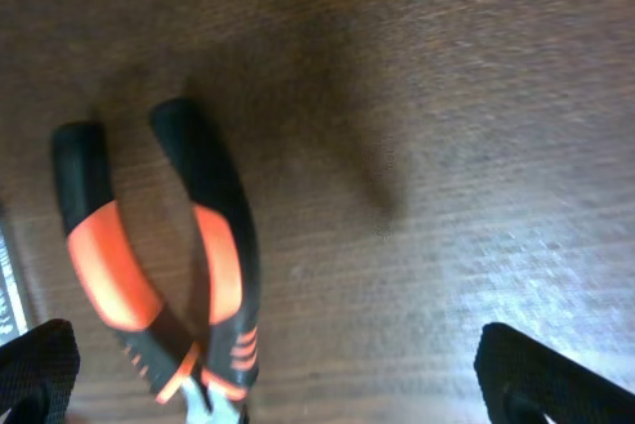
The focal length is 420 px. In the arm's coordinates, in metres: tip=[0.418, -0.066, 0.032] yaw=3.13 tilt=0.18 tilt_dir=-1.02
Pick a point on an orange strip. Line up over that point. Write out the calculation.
Orange strip: at (123, 295)
Going straight down, the gripper lands at: (287, 266)
Error right in the image ≈ -0.047 m
Error up in the image ≈ -0.005 m
Image right, in the arm's axes = (cos(yaw), sin(yaw)) = (cos(3.13), sin(3.13)) = (-1.000, 0.012)
Image up, in the arm's axes = (-sin(yaw), cos(yaw)) = (-0.012, -1.000)
Move = error right × image right + error up × image up = -0.047 × (-1.000, 0.012) + (-0.005) × (-0.012, -1.000) = (0.047, 0.004) m
New position = tip + move = (0.418, -0.066) + (0.047, 0.004) = (0.465, -0.062) m
Length of the move = √(0.047² + 0.004²) = 0.047 m
Lined up before the move (within 0.02 m)? 0.047 ≥ 0.02, so no
